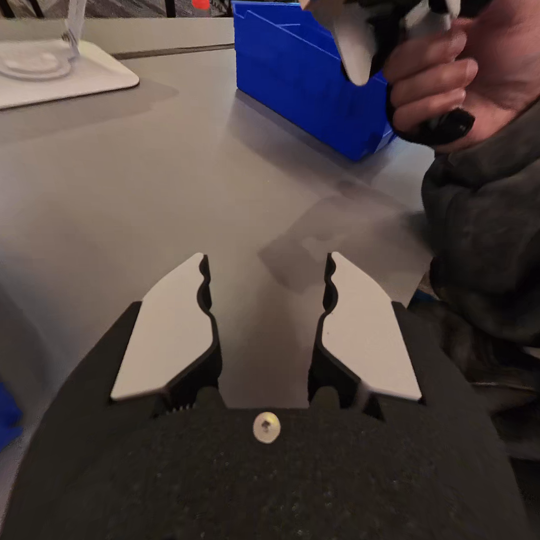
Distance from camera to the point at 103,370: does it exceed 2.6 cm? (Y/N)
Y
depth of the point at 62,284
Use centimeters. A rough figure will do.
18 cm
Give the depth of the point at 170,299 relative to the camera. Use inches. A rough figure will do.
4 in
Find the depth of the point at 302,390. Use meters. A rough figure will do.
0.17 m
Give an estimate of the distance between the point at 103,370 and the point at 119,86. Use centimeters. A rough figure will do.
44 cm
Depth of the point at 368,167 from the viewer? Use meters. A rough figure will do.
0.36 m
